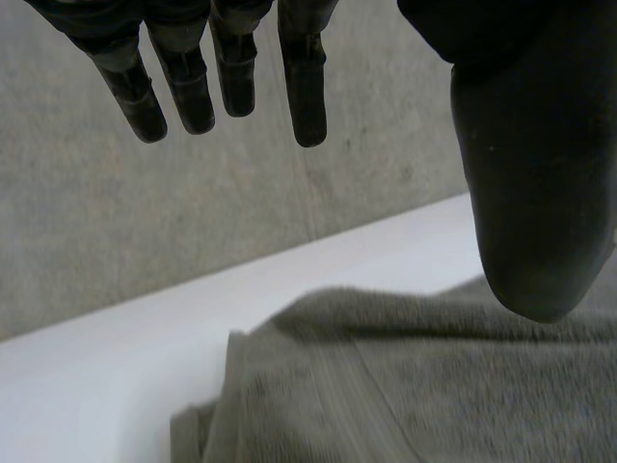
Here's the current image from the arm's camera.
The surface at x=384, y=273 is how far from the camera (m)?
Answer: 0.497
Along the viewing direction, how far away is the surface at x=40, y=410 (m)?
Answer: 0.354
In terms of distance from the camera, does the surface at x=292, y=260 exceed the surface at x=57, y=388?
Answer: yes
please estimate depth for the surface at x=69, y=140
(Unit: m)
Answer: 0.504
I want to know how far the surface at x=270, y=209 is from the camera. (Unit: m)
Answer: 0.629
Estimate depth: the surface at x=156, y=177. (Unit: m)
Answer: 0.553
